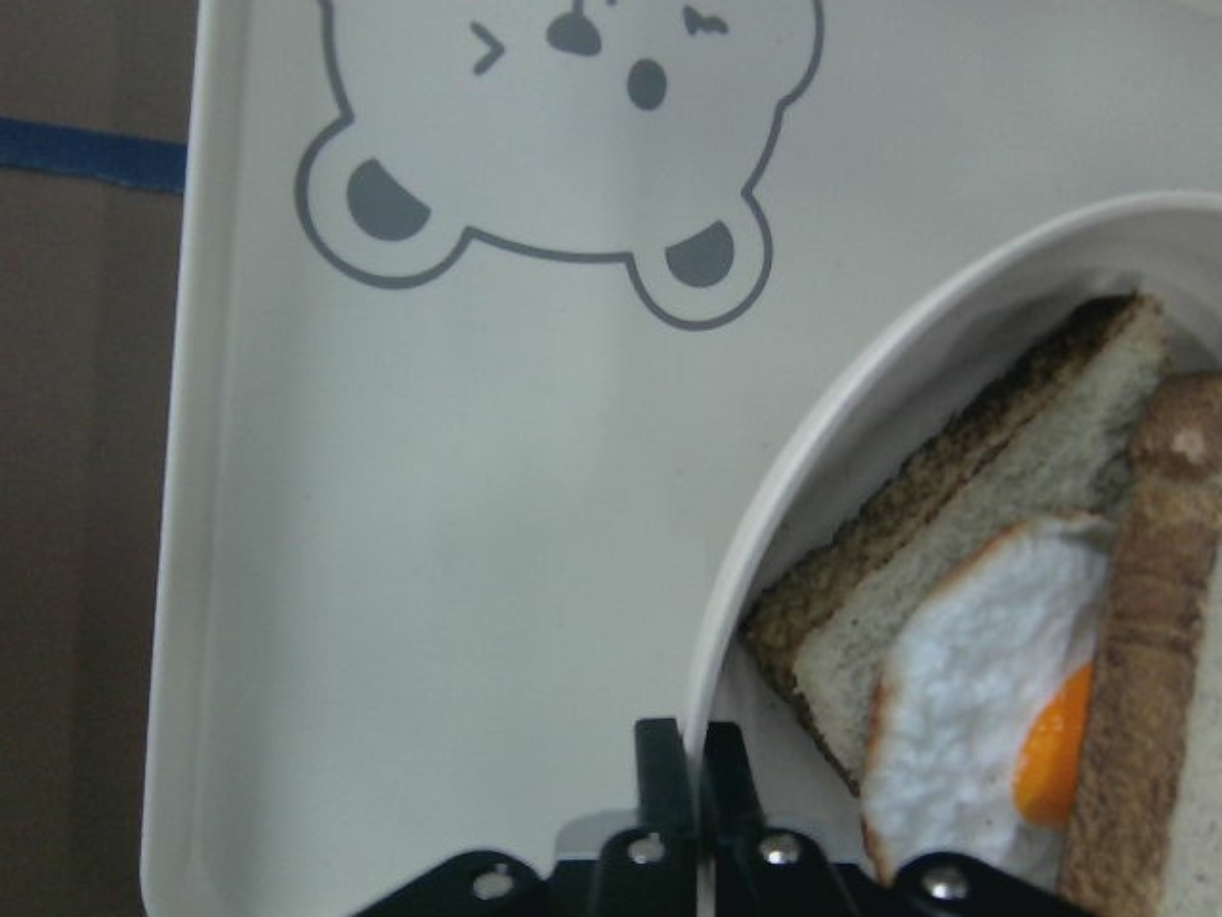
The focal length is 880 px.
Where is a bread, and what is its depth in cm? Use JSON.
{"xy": [1037, 444], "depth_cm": 17.6}
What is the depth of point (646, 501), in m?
0.206
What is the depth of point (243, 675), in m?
0.186
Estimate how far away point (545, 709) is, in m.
0.207
